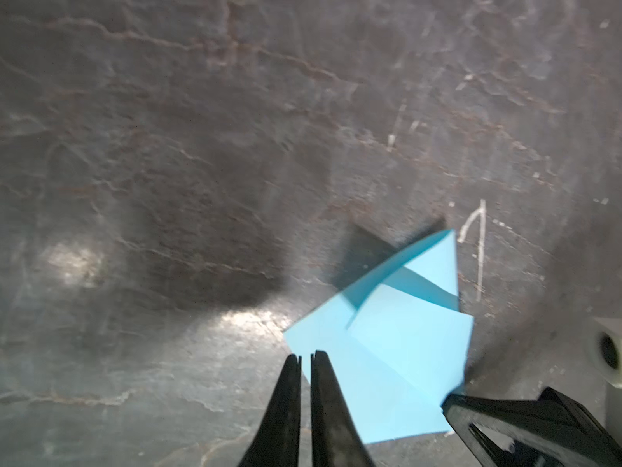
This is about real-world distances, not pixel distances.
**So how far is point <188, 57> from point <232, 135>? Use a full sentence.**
distance from point <188, 57> to point <232, 135> is roughly 22 mm

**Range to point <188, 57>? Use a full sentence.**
Point <188, 57> lies at roughly 70 mm from the camera.

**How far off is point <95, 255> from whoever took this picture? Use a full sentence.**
From where the picture was taken, point <95, 255> is about 77 mm away.

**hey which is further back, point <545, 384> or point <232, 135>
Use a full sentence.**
Of point <545, 384> and point <232, 135>, the more distant from the viewpoint is point <545, 384>.

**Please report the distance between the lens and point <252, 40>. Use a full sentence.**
From the lens, point <252, 40> is about 75 mm away.

